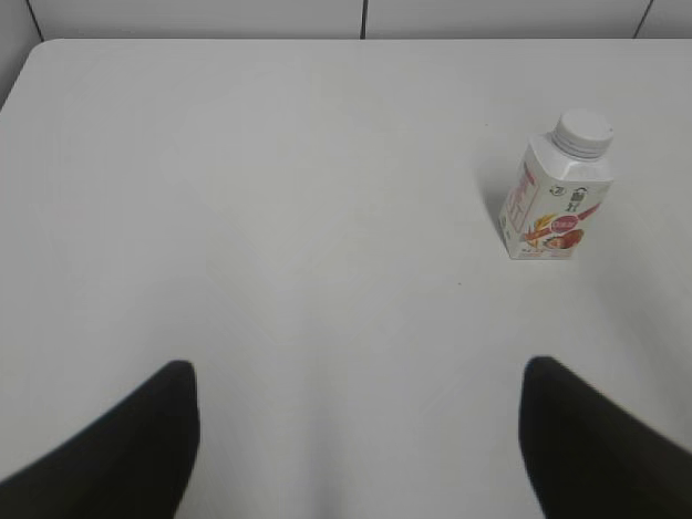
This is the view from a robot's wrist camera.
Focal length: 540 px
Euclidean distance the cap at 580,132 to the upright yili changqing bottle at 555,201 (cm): 4.8
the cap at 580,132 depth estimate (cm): 33.7
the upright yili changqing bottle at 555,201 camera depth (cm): 36.1
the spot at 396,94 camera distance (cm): 55.9
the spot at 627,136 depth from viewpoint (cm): 52.2
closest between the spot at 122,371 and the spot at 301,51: spot at 122,371
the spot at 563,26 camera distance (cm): 65.1
